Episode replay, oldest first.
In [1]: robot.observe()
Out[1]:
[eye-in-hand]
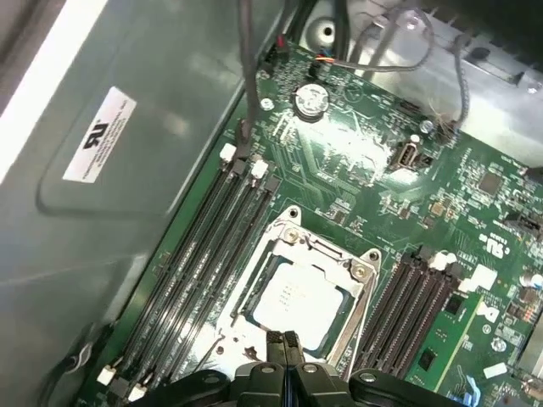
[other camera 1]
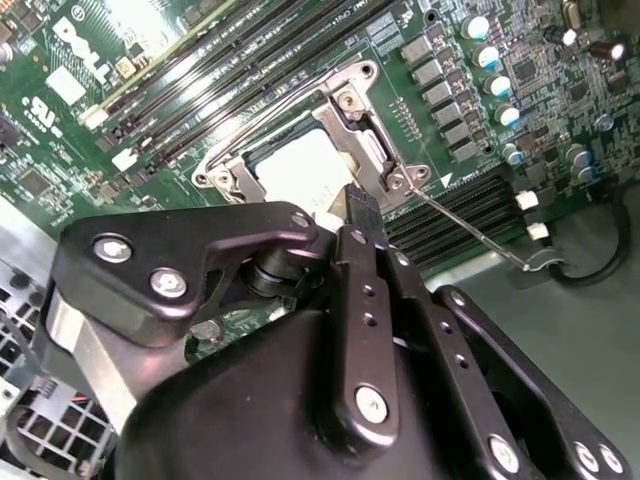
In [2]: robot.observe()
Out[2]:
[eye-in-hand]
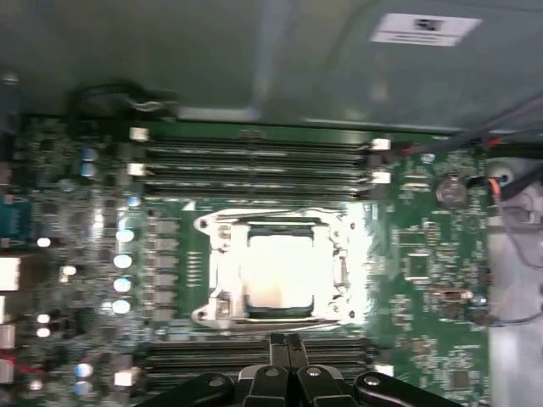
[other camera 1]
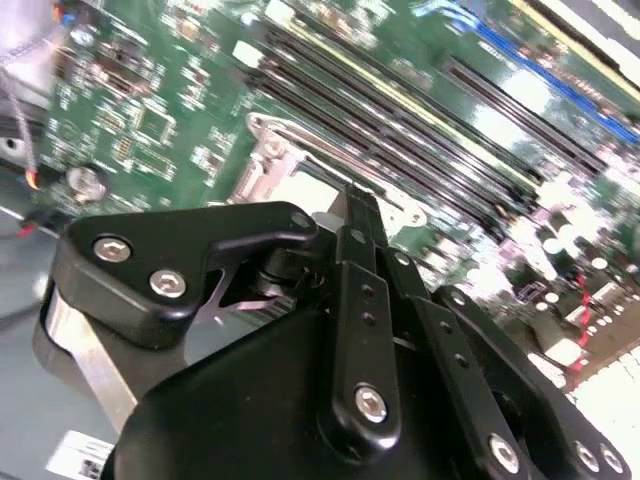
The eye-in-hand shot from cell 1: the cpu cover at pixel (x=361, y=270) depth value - 19.9 cm
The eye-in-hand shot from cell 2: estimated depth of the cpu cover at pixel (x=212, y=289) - 20.2 cm
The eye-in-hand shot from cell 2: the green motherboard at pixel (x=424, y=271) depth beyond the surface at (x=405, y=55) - 9.1 cm
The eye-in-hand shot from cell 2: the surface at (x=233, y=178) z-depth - 20.9 cm
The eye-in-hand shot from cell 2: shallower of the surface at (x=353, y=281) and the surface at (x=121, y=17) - the surface at (x=121, y=17)
